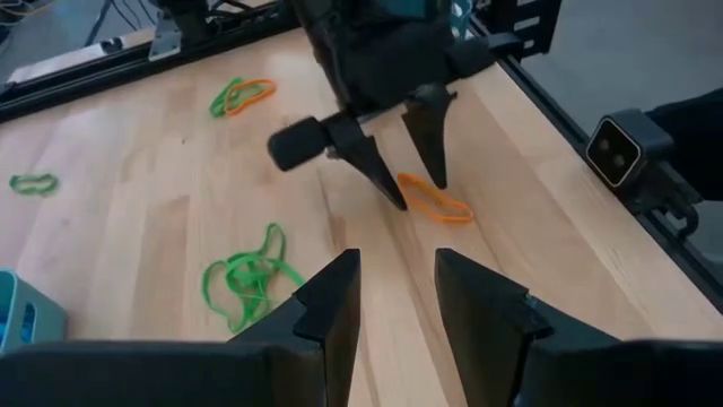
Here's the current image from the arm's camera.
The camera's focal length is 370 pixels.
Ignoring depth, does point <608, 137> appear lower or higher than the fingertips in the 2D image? higher
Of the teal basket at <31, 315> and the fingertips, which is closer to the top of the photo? the fingertips
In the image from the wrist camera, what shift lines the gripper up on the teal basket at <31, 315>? left: 272 mm, down: 122 mm
